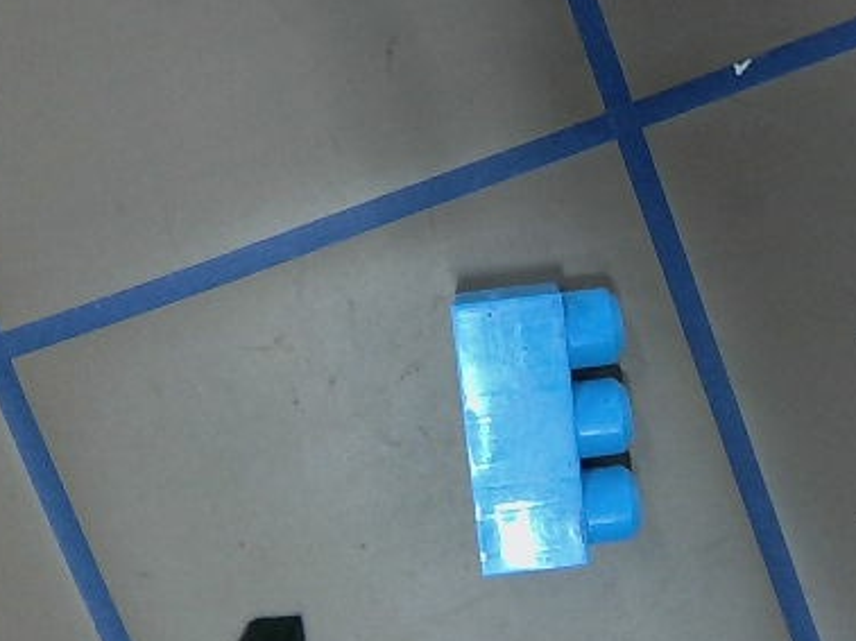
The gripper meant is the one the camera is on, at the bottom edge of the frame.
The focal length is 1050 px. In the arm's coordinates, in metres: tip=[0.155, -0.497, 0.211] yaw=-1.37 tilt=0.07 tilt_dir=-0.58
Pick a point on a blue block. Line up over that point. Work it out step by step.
Blue block: pixel (533, 422)
Spot straight below the gripper: (566, 392)
Offset right in the image ~ -0.011 m
Offset up in the image ~ -0.010 m
Image right, in the arm's axes = (cos(yaw), sin(yaw)) = (cos(-1.37), sin(-1.37)) = (0.199, -0.980)
Image up, in the arm's axes = (-sin(yaw), cos(yaw)) = (0.980, 0.199)
Move = offset right * image right + offset up * image up = -0.011 * (0.199, -0.980) + (-0.010) * (0.980, 0.199) = (-0.012, 0.009) m
Goal = tip + move = (0.155, -0.497) + (-0.012, 0.009) = (0.143, -0.488) m
Distance to move = sqrt((-0.012)**2 + 0.009**2) = 0.015 m
Lined up to begin with (within 0.02 m)? 0.015 < 0.02, so yes
